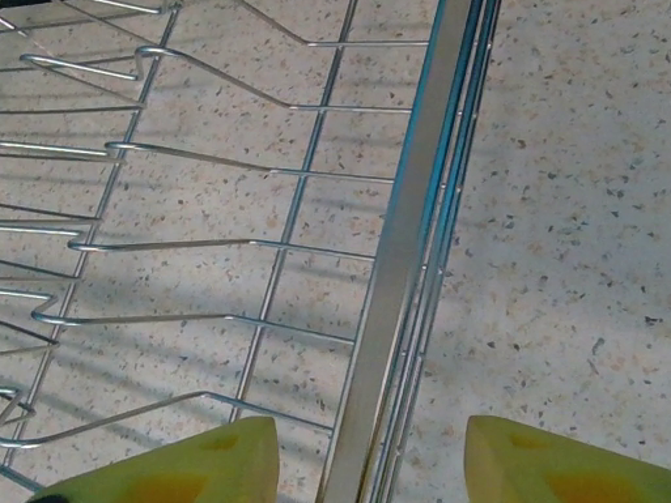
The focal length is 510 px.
How far off is the spot at pixel column 217, row 149 from whoever took this picture (inches)?
Answer:
Approximately 10.7 in.
Which is closer: the spot at pixel column 317, row 149, the spot at pixel column 519, row 271?
Answer:
Should be the spot at pixel column 519, row 271.
I need to know which is nearer the camera, the spot at pixel column 60, row 178 or the spot at pixel column 666, row 361.
Answer:
Closer: the spot at pixel column 666, row 361
Give me the range from the camera to the spot at pixel column 190, row 96. In inches, please.
Answer:
It's 11.6 in away.
